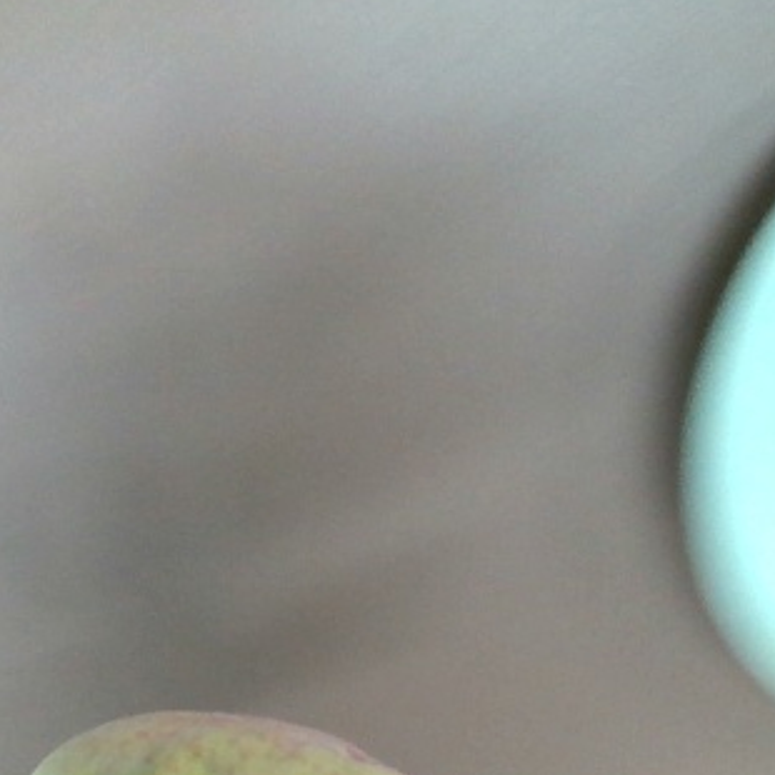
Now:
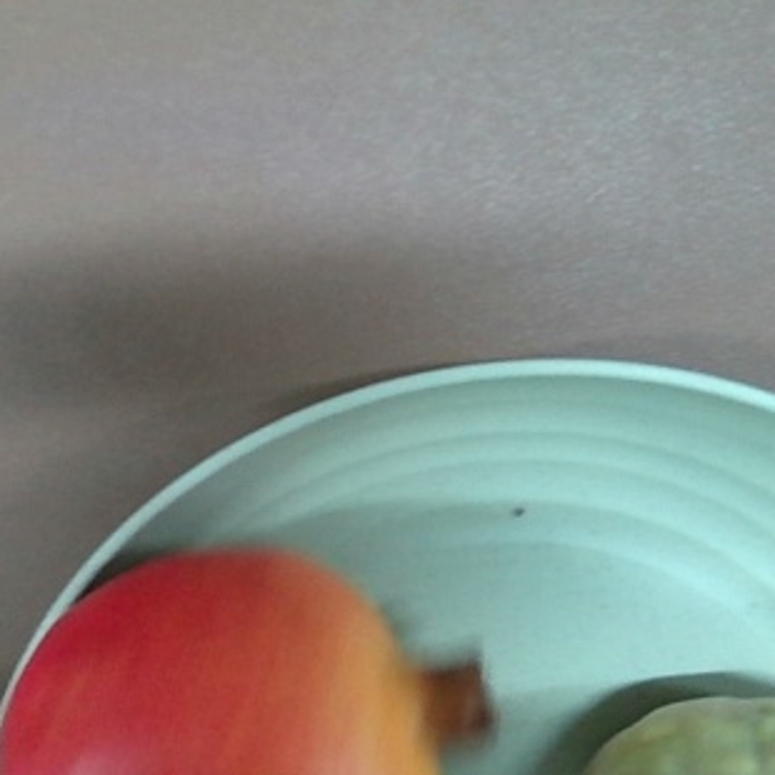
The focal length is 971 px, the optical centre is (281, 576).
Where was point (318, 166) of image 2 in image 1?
out of view
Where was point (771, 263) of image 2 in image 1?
out of view
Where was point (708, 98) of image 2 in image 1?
out of view
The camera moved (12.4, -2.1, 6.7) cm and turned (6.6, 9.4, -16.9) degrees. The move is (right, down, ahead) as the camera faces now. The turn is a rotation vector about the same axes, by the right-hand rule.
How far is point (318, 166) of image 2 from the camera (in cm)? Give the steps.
Match in image 1: out of view, so can't triangulate
Depth by eye ≈ 18.4 cm
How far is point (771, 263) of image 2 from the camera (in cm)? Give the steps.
Match in image 1: out of view, so can't triangulate
Depth by eye ≈ 18.1 cm
